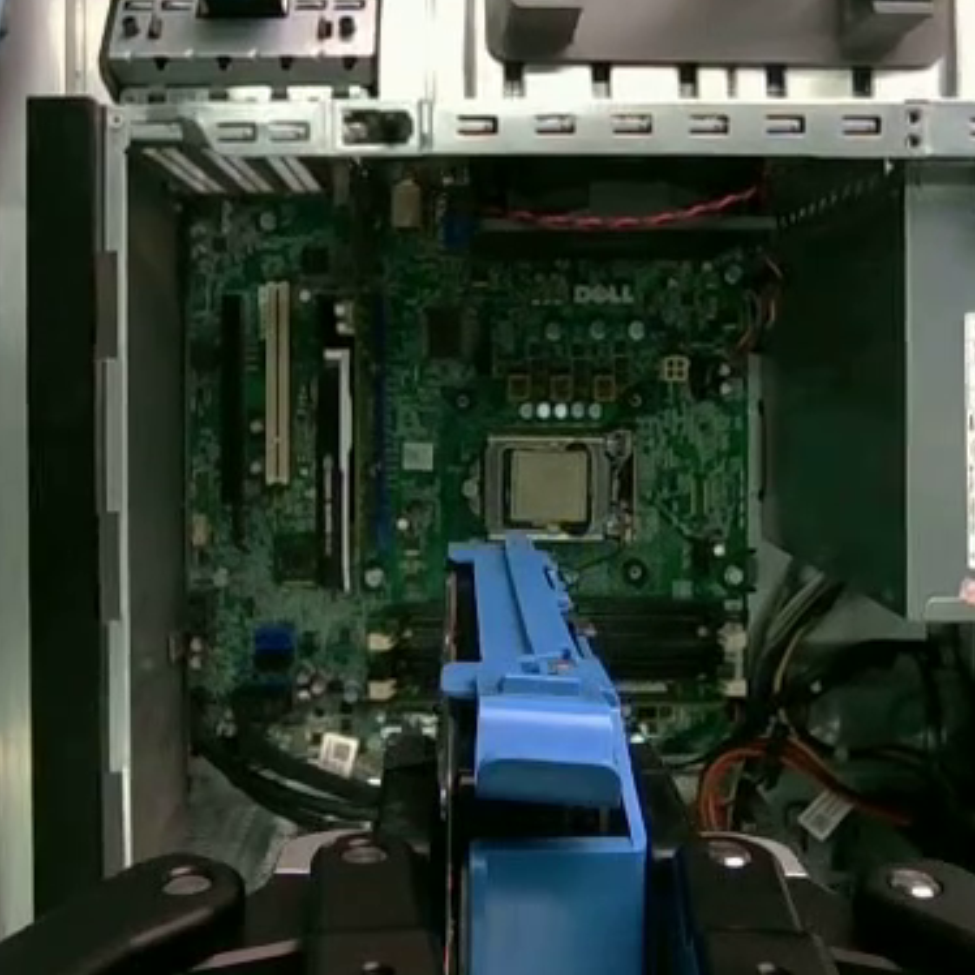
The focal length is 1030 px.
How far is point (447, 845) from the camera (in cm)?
12.5
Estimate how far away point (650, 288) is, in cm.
45.0
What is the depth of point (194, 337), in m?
0.447
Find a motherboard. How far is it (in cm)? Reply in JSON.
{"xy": [426, 368], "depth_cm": 44.8}
